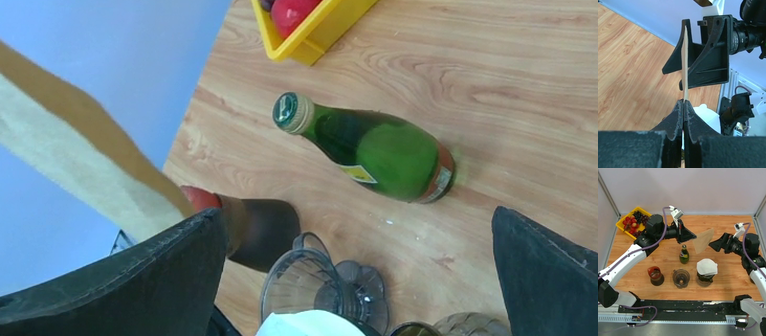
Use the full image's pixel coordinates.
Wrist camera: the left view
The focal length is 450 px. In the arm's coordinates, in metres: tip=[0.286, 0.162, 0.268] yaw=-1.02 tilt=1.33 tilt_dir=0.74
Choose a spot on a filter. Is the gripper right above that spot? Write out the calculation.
Filter: at (36, 126)
Going straight down, the gripper lands at: (564, 289)
Gap right in the image ≈ -0.080 m
Gap up in the image ≈ 0.032 m
Image right, in the arm's axes = (cos(yaw), sin(yaw)) = (cos(-1.02), sin(-1.02)) = (0.523, -0.852)
Image up, in the arm's axes = (-sin(yaw), cos(yaw)) = (0.852, 0.523)
Move = gap right × image right + gap up × image up = -0.080 × (0.523, -0.852) + 0.032 × (0.852, 0.523) = (-0.015, 0.085) m
Target = tip + move = (0.286, 0.162) + (-0.015, 0.085) = (0.271, 0.247) m
Distance to move = √((-0.015)² + 0.085²) = 0.086 m
Lined up (within 0.02 m)? 0.086 ≥ 0.02, so no
